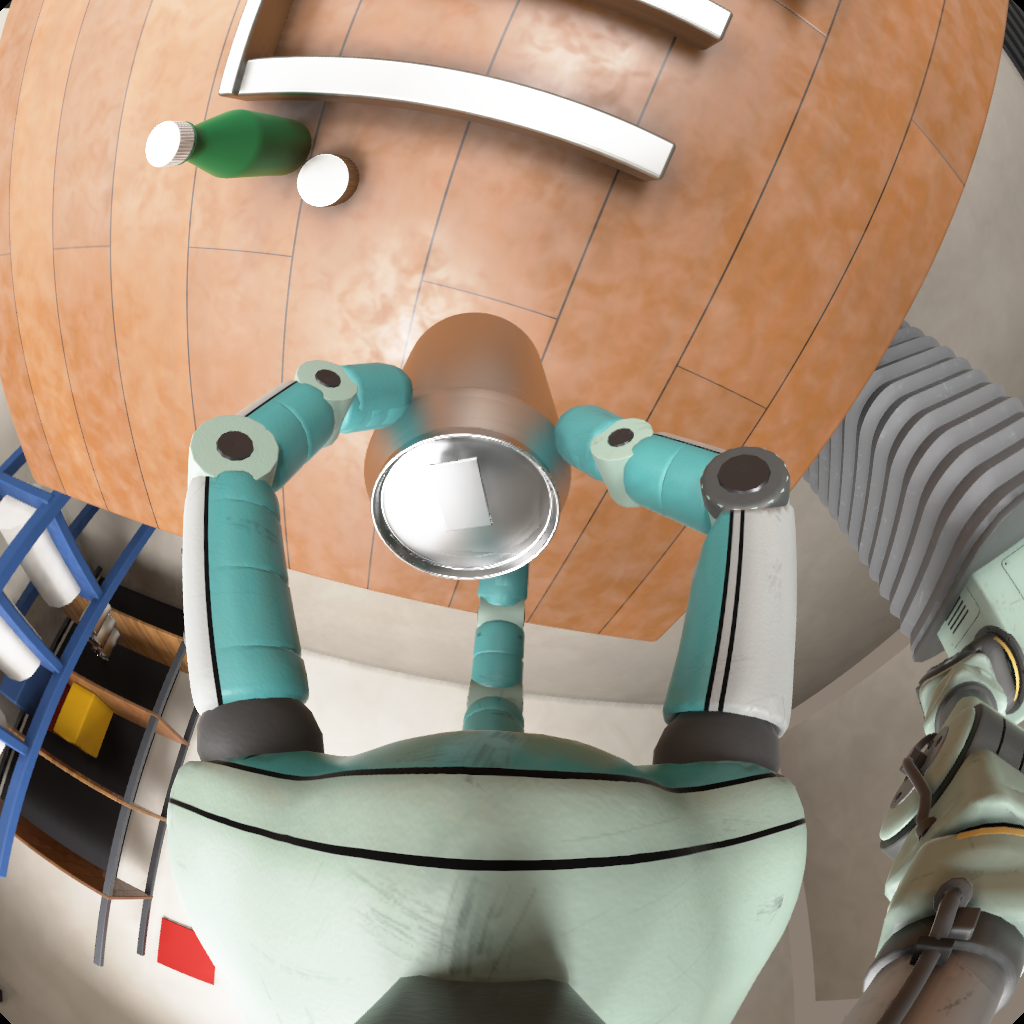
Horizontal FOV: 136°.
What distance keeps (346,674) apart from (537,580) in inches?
91.66

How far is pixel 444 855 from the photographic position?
21mm

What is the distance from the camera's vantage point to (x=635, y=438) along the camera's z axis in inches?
3.84

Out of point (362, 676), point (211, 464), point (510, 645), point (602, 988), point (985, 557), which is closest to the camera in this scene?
point (602, 988)

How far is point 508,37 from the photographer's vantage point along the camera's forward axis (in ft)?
0.684

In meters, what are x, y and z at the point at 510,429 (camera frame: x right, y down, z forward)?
(0.000, -0.022, 0.111)

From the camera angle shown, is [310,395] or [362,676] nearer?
[310,395]

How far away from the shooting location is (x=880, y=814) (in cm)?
235.4

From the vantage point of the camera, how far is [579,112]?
0.232 metres

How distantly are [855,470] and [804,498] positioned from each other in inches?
50.89

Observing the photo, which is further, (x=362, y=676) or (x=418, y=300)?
(x=362, y=676)

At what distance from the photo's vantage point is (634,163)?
25.9 cm

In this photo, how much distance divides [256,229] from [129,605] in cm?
315.5

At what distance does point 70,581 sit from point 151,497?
1.451 m

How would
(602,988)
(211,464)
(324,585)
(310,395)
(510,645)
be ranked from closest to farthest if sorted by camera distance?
(602,988) → (211,464) → (310,395) → (510,645) → (324,585)

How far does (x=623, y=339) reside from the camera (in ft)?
1.349

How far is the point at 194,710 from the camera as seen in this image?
1.785 metres

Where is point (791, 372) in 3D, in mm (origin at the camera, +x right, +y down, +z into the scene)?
(332, -166, 420)

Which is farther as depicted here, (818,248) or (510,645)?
(818,248)

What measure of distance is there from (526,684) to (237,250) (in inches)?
110.34

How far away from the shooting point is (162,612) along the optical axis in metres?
2.221

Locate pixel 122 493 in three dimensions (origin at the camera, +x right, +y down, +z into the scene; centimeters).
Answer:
(-68.8, -3.3, 54.3)

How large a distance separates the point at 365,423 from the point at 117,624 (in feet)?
8.992
